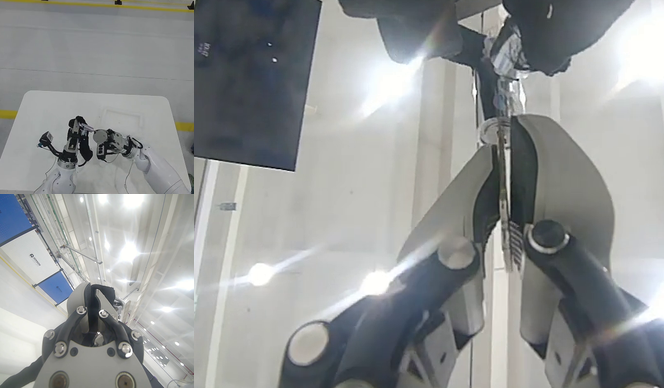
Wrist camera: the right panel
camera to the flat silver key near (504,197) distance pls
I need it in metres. 0.114 m
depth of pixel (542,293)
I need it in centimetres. 8.8 cm
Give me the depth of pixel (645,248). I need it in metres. 3.200 m
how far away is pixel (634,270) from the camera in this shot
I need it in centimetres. 325.9 cm
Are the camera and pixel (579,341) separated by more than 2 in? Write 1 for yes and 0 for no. 1
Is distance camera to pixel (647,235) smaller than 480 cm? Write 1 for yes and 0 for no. 1
